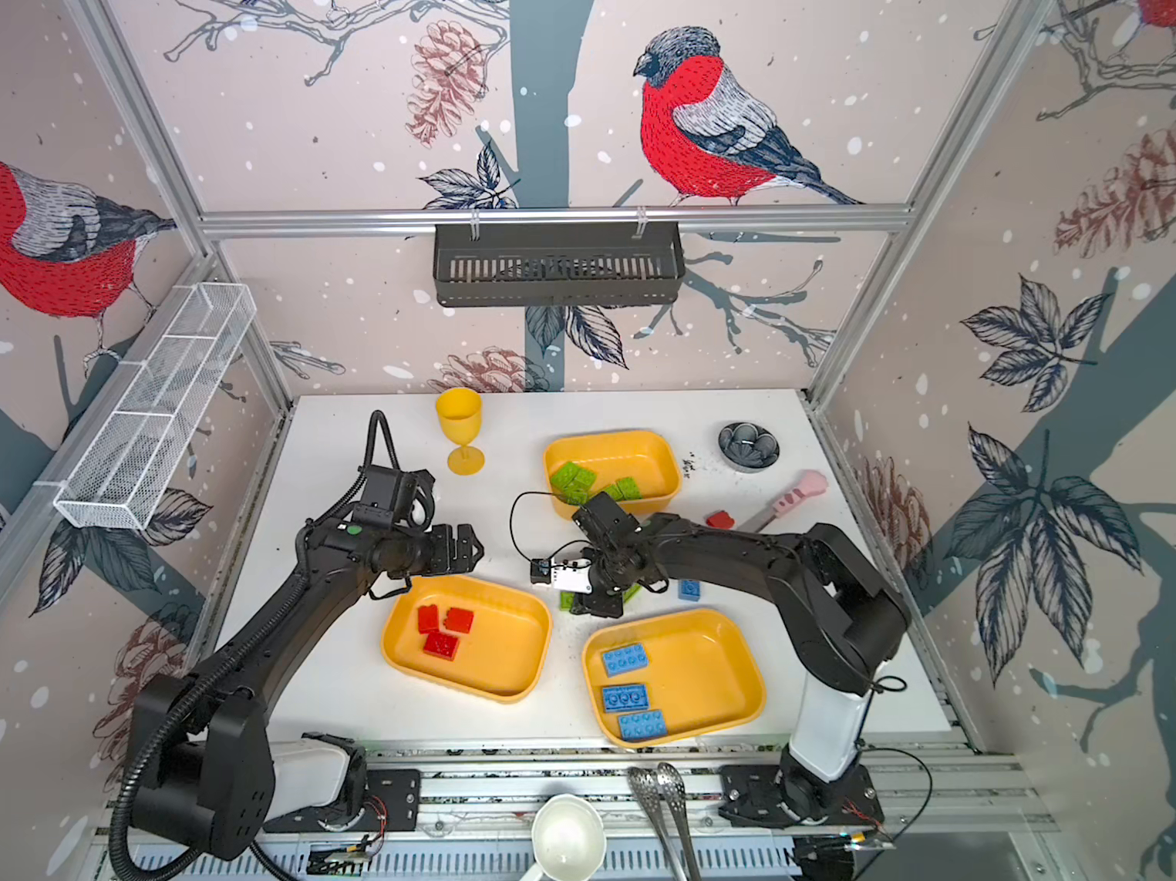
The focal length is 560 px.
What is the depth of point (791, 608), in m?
0.506
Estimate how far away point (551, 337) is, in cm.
119.0
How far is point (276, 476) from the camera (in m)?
1.124
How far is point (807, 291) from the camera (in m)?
1.102
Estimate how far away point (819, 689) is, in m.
0.558
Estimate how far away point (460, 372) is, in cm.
125.8
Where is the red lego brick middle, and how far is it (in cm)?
(456, 620), 90.7 cm
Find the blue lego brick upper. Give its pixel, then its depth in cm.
(628, 697), 81.2 cm
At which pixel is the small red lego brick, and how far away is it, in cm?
(426, 616), 91.7 cm
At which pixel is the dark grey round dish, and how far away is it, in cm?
(744, 445), 113.3 cm
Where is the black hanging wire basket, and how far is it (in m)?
(473, 267), 0.972 m
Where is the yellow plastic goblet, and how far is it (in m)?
(459, 410), 1.056 m
